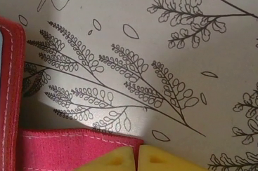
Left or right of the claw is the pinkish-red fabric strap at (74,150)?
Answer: left
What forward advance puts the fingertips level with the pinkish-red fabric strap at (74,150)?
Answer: about 0.011 metres
